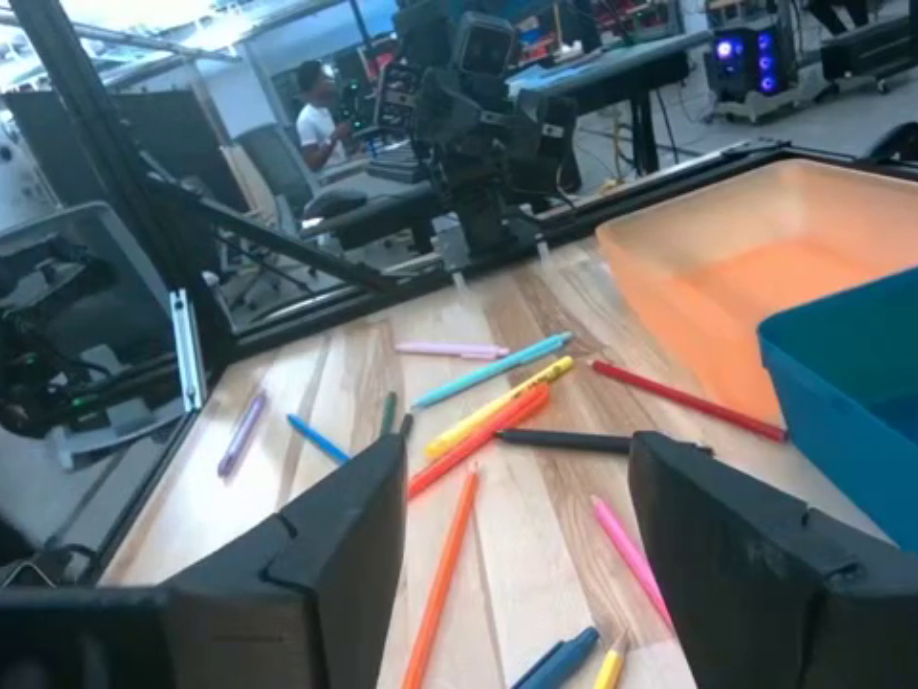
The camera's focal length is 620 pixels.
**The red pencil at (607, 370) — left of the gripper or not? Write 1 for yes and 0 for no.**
0

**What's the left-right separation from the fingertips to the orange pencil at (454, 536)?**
1.5 cm left

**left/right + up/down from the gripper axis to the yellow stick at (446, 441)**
2.1 cm left, 16.0 cm down

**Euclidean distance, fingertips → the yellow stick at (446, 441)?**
33.4 cm

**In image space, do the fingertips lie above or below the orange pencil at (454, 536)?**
above

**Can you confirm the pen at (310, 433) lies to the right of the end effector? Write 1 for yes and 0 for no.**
0

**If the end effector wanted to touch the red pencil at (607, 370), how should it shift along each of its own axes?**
9.6 cm right, 12.1 cm down, 32.9 cm forward

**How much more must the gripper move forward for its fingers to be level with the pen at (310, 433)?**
36.8 cm

